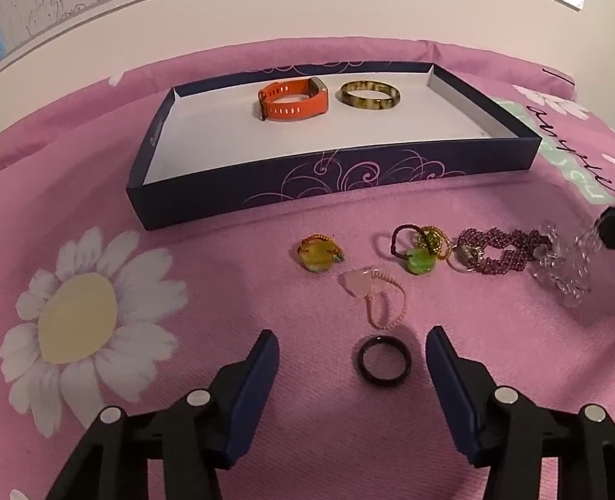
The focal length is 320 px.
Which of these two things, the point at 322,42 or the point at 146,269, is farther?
the point at 322,42

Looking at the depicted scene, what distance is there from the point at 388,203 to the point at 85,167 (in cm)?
27.0

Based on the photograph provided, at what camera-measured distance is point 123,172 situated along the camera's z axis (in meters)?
0.227

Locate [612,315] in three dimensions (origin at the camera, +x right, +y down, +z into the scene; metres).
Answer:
(0.175, 0.039, 0.119)

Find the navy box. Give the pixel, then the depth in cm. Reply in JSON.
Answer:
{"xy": [328, 178], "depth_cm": 18.5}

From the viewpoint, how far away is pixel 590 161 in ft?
0.765

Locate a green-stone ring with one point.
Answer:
(419,259)

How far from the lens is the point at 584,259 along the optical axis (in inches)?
5.81

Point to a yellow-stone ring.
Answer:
[315,254]

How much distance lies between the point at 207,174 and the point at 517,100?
0.388m

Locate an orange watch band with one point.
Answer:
(295,100)

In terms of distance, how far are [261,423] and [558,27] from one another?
698mm

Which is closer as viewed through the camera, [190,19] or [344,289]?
[344,289]

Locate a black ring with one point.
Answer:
[383, 368]

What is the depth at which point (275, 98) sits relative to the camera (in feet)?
0.958

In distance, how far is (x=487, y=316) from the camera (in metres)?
0.132

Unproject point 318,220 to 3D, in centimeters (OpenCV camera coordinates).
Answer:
(0.6, -1.6, 18.0)

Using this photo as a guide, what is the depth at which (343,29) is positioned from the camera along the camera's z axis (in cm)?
35.2

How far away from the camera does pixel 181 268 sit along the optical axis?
160mm

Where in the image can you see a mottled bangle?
(370, 95)

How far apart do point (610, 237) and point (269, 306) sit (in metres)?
0.175

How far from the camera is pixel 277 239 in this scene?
171mm

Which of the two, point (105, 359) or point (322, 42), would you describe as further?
point (322, 42)
